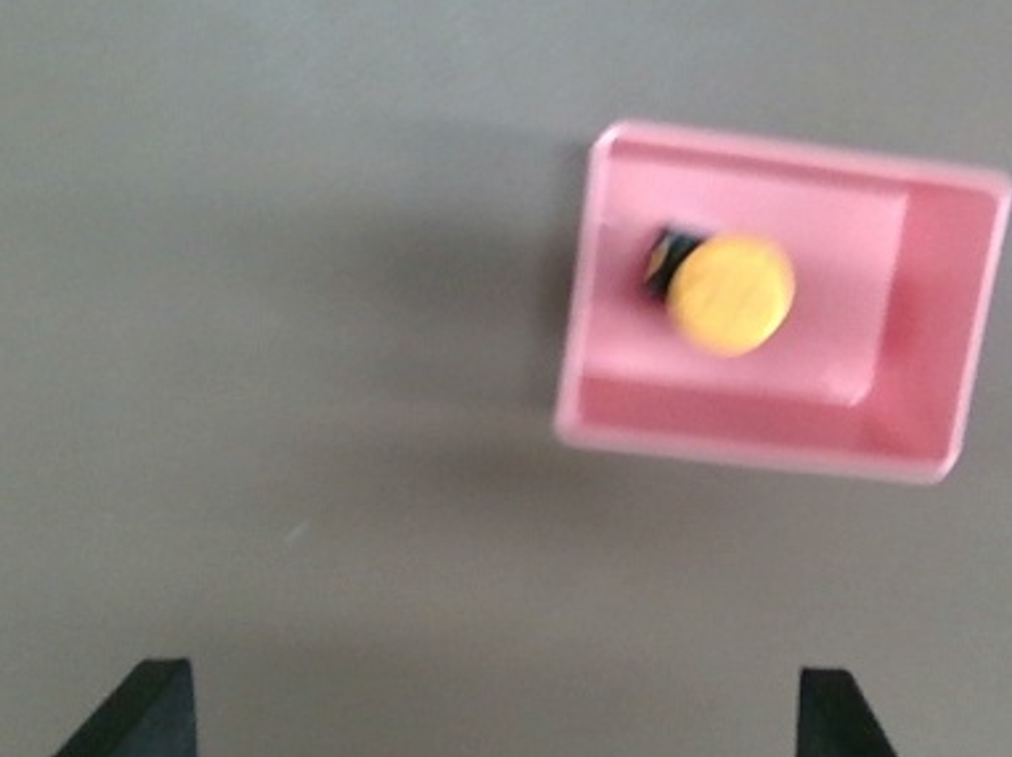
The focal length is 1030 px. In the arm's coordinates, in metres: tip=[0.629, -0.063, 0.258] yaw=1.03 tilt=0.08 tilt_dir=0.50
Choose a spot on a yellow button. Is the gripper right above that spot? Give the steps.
Yellow button: pixel (735, 287)
Where the gripper would land: (498, 367)
Error right in the image ~ 0.078 m
Error up in the image ~ 0.042 m
Image right, in the arm's axes = (cos(yaw), sin(yaw)) = (cos(1.03), sin(1.03)) = (0.515, 0.857)
Image up, in the arm's axes = (-sin(yaw), cos(yaw)) = (-0.857, 0.515)
Move = error right * image right + error up * image up = 0.078 * (0.515, 0.857) + 0.042 * (-0.857, 0.515) = (0.004, 0.088) m
New position = tip + move = (0.629, -0.063) + (0.004, 0.088) = (0.633, 0.025) m
Distance to move = sqrt(0.004**2 + 0.088**2) = 0.088 m
Lined up (within 0.02 m)? 0.088 >= 0.02, so no
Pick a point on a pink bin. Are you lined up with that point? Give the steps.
Pink bin: pixel (859, 387)
Where the gripper would land: (498, 367)
Error right in the image ~ 0.151 m
Error up in the image ~ -0.012 m
Image right, in the arm's axes = (cos(yaw), sin(yaw)) = (cos(1.03), sin(1.03)) = (0.515, 0.857)
Image up, in the arm's axes = (-sin(yaw), cos(yaw)) = (-0.857, 0.515)
Move = error right * image right + error up * image up = 0.151 * (0.515, 0.857) + (-0.012) * (-0.857, 0.515) = (0.088, 0.123) m
New position = tip + move = (0.629, -0.063) + (0.088, 0.123) = (0.717, 0.060) m
Distance to move = sqrt(0.088**2 + 0.123**2) = 0.151 m
Lined up (within 0.02 m)? 0.151 >= 0.02, so no
